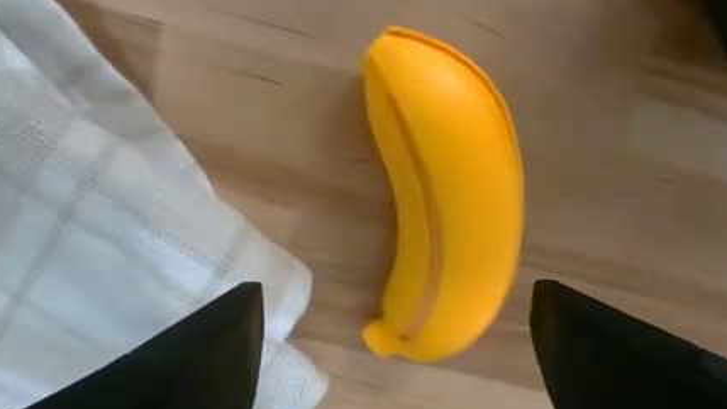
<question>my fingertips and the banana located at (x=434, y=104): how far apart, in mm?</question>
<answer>51 millimeters.</answer>
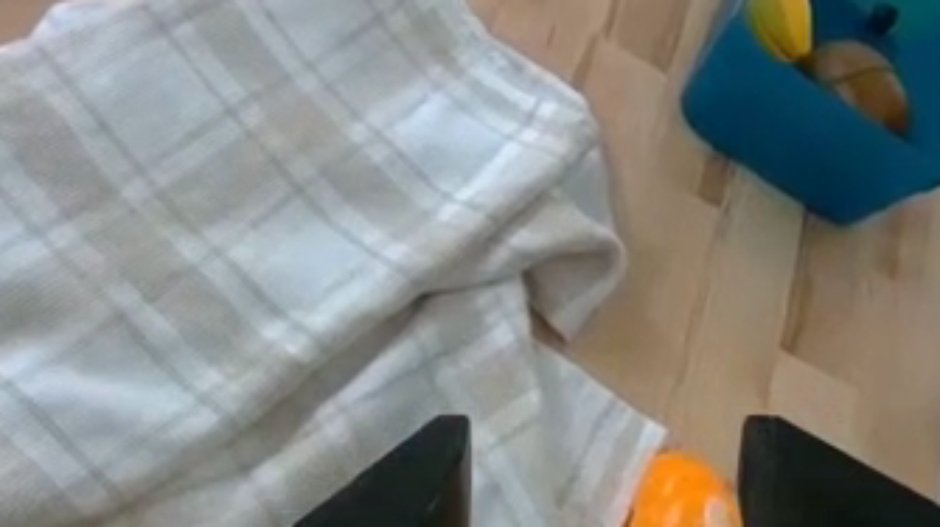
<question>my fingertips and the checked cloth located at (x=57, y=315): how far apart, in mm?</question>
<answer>226 millimeters.</answer>
